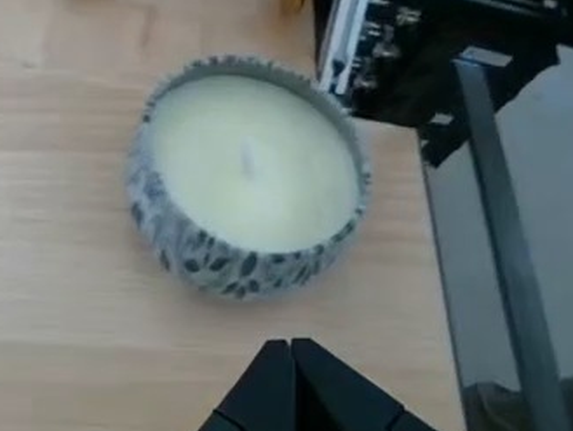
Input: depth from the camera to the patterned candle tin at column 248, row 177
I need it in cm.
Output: Roughly 14.3 cm from the viewpoint.
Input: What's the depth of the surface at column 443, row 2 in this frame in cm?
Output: Its depth is about 49.9 cm.
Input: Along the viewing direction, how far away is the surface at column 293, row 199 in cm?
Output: I'd say 14.4 cm.
